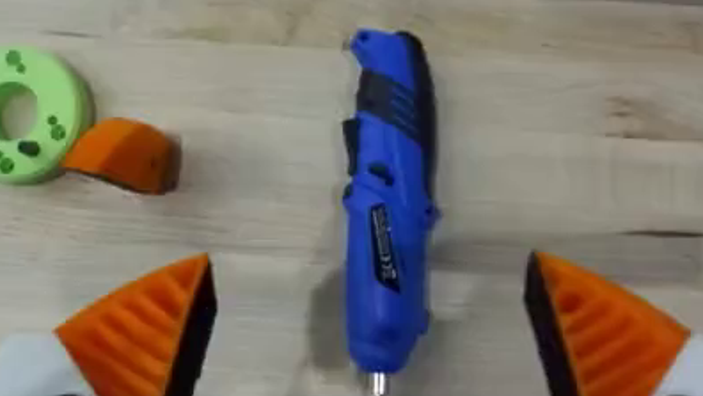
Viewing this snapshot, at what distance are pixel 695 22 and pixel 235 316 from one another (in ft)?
1.138

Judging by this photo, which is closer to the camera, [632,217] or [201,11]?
[632,217]

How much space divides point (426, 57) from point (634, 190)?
156 millimetres

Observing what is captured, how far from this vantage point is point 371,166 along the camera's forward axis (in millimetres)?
379

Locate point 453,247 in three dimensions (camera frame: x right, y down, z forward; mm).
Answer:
(64, 32, 407)

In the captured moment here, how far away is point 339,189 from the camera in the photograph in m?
0.416

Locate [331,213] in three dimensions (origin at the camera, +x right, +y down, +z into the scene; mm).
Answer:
(-13, 10, 415)

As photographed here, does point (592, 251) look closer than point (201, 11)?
Yes

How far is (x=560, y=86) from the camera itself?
0.417 meters

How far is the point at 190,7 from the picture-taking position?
438 millimetres

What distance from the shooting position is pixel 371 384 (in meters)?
0.398

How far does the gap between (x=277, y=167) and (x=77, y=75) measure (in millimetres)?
142

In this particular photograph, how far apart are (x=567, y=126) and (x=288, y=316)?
213mm

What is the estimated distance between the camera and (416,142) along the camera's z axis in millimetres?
381

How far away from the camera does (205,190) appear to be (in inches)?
16.59

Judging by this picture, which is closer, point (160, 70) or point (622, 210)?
point (622, 210)

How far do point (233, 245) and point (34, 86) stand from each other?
0.524 ft

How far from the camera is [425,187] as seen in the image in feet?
1.252

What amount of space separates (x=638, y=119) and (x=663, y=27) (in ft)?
0.204

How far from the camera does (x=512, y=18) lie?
0.424 m

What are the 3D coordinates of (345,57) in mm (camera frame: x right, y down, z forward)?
(-4, -91, 428)
